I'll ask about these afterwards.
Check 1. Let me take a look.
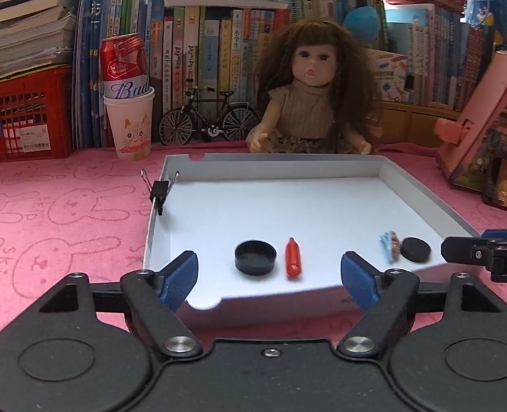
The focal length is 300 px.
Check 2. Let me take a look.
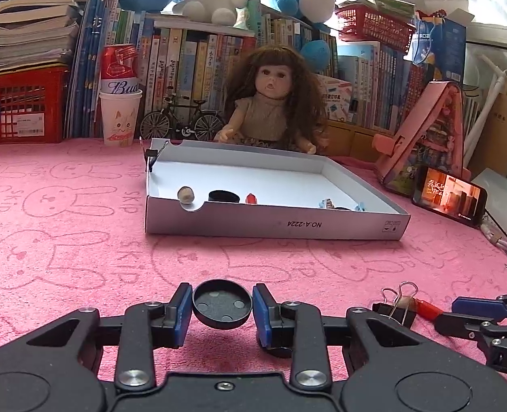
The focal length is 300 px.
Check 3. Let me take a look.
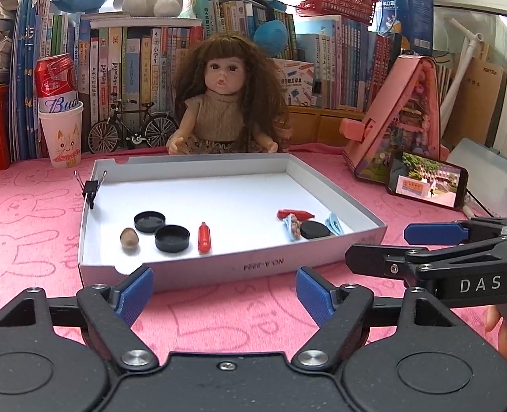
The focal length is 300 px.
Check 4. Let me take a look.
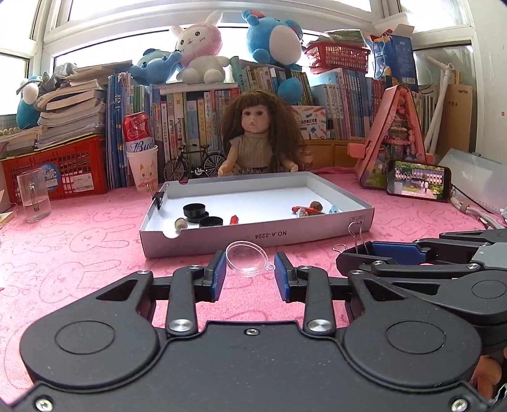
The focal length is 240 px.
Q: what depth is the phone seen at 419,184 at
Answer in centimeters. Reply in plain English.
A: Approximately 42.4 cm.
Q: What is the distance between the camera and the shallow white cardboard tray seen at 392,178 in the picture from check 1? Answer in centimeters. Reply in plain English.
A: Maybe 38.6 cm.
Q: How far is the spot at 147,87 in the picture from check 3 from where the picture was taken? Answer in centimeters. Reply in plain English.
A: Somewhere near 50.8 cm.
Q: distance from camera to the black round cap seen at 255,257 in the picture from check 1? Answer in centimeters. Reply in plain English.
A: The depth is 24.8 cm.
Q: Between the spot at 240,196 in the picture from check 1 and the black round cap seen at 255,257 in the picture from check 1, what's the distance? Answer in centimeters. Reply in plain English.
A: Estimated: 11.4 cm.
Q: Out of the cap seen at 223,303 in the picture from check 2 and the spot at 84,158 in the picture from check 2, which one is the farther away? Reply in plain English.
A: The spot at 84,158 in the picture from check 2 is further away.
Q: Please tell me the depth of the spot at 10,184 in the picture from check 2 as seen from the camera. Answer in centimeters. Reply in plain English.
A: Around 28.0 cm.
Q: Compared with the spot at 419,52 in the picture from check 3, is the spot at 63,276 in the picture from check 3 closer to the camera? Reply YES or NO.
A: YES
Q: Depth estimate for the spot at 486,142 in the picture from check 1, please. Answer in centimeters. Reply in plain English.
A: The spot at 486,142 in the picture from check 1 sits about 37.1 cm away.
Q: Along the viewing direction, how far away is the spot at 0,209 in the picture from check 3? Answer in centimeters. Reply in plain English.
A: About 27.8 cm.
